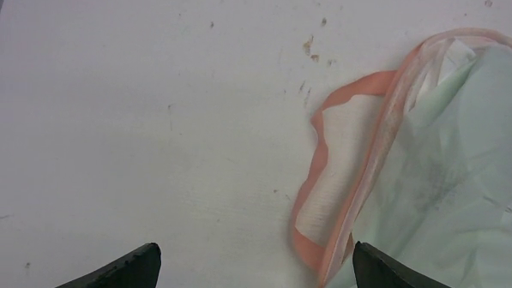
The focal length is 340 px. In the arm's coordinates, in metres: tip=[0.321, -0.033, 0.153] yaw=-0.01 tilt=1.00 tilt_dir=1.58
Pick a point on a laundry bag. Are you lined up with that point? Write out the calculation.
Laundry bag: at (431, 267)
Going straight down, the gripper lands at: (271, 248)
Error right in the image ≈ 0.118 m
Error up in the image ≈ -0.013 m
Image right, in the arm's axes = (cos(yaw), sin(yaw)) = (cos(-0.01), sin(-0.01)) = (1.000, -0.010)
Image up, in the arm's axes = (-sin(yaw), cos(yaw)) = (0.010, 1.000)
Move = error right × image right + error up × image up = 0.118 × (1.000, -0.010) + (-0.013) × (0.010, 1.000) = (0.118, -0.014) m
New position = tip + move = (0.321, -0.033) + (0.118, -0.014) = (0.439, -0.047) m
Distance to move = √(0.118² + (-0.014)²) = 0.119 m
Lined up (within 0.02 m)? 0.119 ≥ 0.02, so no
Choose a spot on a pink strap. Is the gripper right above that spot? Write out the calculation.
Pink strap: at (374, 84)
Going straight down, the gripper lands at: (271, 248)
Error right in the image ≈ 0.094 m
Error up in the image ≈ 0.150 m
Image right, in the arm's axes = (cos(yaw), sin(yaw)) = (cos(-0.01), sin(-0.01)) = (1.000, -0.010)
Image up, in the arm's axes = (-sin(yaw), cos(yaw)) = (0.010, 1.000)
Move = error right × image right + error up × image up = 0.094 × (1.000, -0.010) + 0.150 × (0.010, 1.000) = (0.096, 0.149) m
New position = tip + move = (0.321, -0.033) + (0.096, 0.149) = (0.417, 0.116) m
Distance to move = √(0.096² + 0.149²) = 0.177 m
Lined up (within 0.02 m)? 0.177 ≥ 0.02, so no
